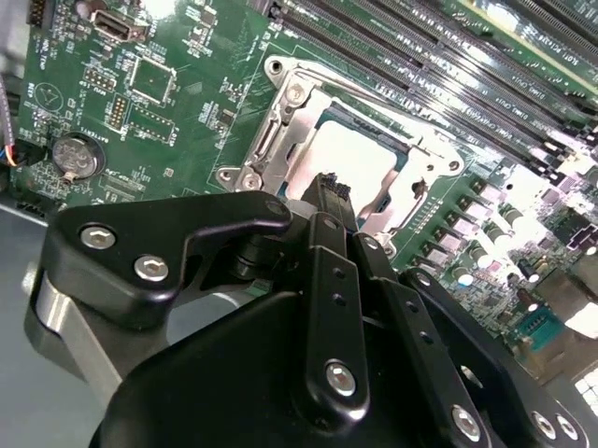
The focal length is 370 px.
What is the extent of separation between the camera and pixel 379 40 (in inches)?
5.80

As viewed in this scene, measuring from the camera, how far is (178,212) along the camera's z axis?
9.3cm

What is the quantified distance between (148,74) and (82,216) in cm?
10.4

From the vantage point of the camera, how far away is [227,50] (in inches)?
6.02

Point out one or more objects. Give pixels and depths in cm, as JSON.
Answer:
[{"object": "cpu", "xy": [364, 163], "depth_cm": 16.6}, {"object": "cover", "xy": [281, 131], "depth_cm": 16.3}]

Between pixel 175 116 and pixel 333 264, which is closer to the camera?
pixel 333 264

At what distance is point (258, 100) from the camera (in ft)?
0.53

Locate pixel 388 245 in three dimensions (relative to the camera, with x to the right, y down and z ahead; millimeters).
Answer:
(48, 13, 197)

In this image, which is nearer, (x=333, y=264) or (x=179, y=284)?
(x=179, y=284)

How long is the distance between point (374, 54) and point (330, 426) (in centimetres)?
13.8

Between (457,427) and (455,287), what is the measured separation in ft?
0.52

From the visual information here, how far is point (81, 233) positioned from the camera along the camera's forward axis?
0.240ft

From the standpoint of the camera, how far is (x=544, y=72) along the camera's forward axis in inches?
6.02

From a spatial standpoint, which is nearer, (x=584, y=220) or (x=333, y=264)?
(x=333, y=264)

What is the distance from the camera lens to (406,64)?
0.498ft

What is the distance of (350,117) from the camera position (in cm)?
16.2

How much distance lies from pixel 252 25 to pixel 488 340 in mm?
141

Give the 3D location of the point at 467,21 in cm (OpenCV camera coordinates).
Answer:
(6.7, -7.8, 14.4)
